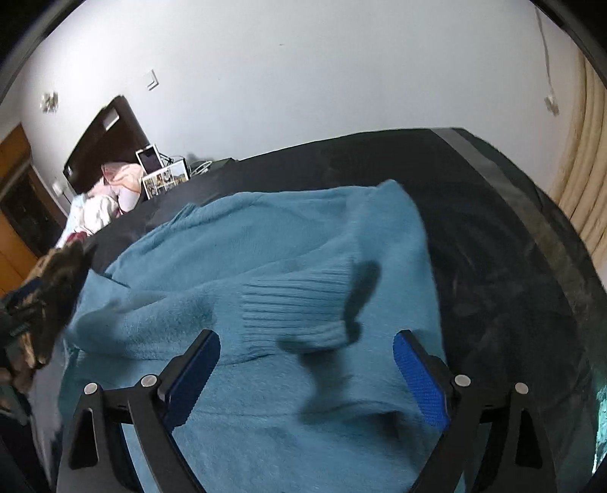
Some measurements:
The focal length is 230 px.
Q1. I want to know how far point column 381, row 103 is from point column 368, row 381. Use inches. A rough figure will do.
A1. approximately 30in

Q2. Depth estimate for point column 182, row 123, please. Use inches. A rough figure will do.
A2. approximately 32in

Q3. Point column 381, row 103 is how far from the camera? Use inches. A rough figure will do.
A3. approximately 23in

